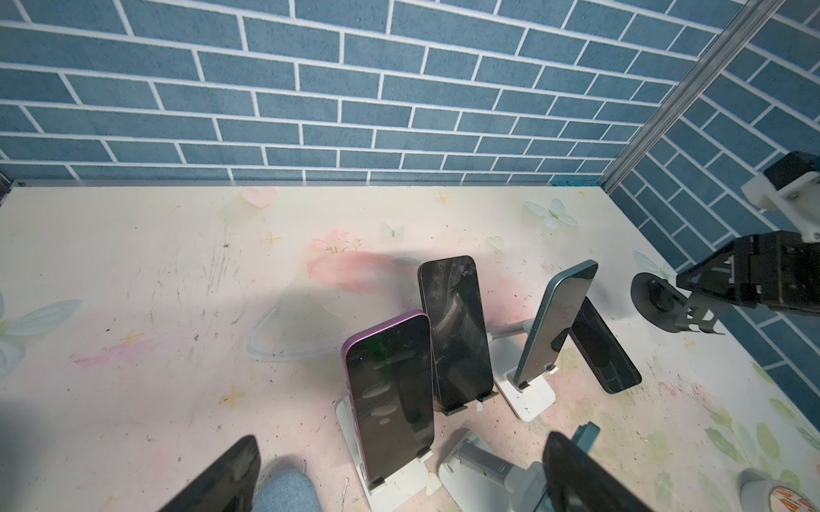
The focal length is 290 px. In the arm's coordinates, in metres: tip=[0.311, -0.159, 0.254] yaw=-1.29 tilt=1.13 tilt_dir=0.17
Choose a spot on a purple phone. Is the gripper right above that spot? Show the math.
Purple phone: pixel (390, 389)
Spot straight below the gripper: (342, 494)
Offset right in the image ~ 0.021 m
Offset up in the image ~ 0.056 m
Image right, in the arm's axes = (cos(yaw), sin(yaw)) = (cos(-1.29), sin(-1.29)) = (0.277, -0.961)
Image up, in the arm's axes = (-sin(yaw), cos(yaw)) = (0.961, 0.277)
Move = offset right * image right + offset up * image up = 0.021 * (0.277, -0.961) + 0.056 * (0.961, 0.277) = (0.060, -0.005) m
New position = tip + move = (0.311, -0.159) + (0.060, -0.005) = (0.371, -0.164) m
Distance to move = sqrt(0.060**2 + (-0.005)**2) = 0.060 m
Lined up (within 0.02 m)? 0.060 >= 0.02, so no
